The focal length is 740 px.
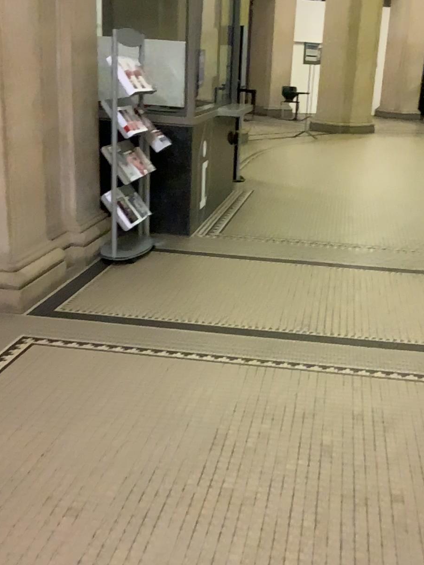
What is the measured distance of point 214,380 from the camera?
3553 mm

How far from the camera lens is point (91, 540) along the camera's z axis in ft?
7.66

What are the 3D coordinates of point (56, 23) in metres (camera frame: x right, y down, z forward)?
(-1.00, -1.68, 4.95)

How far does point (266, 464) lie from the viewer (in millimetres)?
2823

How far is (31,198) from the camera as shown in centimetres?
458

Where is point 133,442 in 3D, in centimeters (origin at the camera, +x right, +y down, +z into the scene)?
(-31, 64, 295)

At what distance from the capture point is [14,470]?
2721 mm

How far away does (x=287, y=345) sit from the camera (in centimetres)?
398

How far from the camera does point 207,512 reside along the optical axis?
8.20 feet

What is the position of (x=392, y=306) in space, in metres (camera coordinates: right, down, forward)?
(1.14, 0.15, 4.63)

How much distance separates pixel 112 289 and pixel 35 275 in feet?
1.62

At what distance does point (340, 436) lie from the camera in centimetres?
305

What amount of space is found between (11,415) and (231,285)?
6.94 ft

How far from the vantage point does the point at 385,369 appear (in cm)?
372
